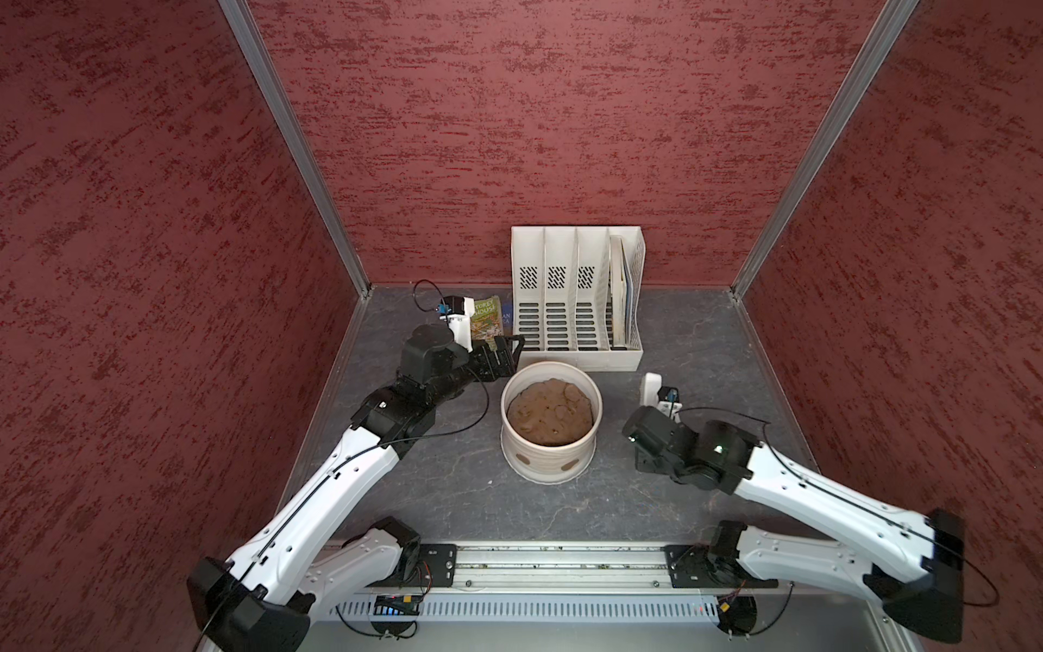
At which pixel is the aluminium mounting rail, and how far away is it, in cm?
(492, 570), 76.2 cm
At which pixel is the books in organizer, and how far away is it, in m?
(621, 286), 0.918 m
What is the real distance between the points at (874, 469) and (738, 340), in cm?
42.8
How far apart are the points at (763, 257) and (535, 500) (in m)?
0.930
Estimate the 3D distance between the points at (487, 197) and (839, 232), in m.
0.824
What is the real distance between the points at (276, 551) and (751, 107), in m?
1.117
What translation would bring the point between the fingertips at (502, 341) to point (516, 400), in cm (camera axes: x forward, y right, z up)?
15.6, 1.8, -13.8
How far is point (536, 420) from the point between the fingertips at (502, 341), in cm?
21.1
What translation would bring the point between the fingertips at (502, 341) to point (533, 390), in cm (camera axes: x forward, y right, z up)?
17.0, 5.5, -11.9
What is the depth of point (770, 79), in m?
0.812
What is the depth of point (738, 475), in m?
0.481
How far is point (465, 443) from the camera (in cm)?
91.7
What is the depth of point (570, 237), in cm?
100.7
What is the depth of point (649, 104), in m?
0.847
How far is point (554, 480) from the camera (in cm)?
84.5
